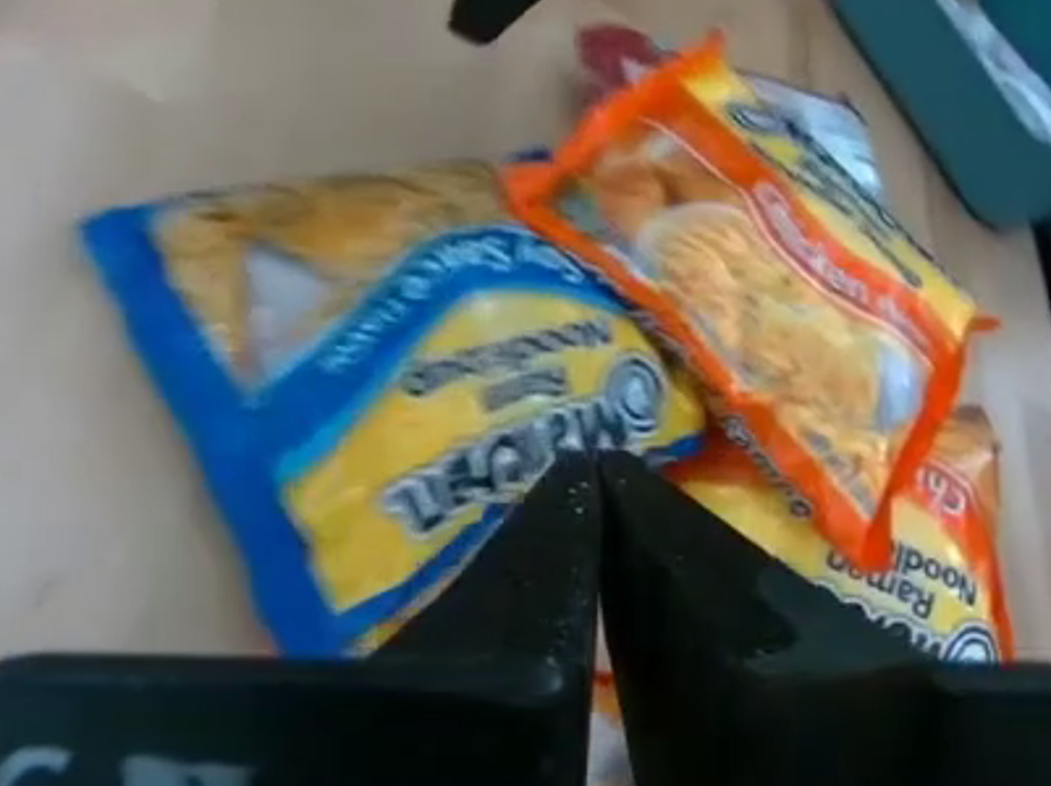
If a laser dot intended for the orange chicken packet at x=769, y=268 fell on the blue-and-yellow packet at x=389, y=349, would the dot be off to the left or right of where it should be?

left

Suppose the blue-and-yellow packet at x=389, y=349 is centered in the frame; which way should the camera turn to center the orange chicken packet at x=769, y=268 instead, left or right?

right

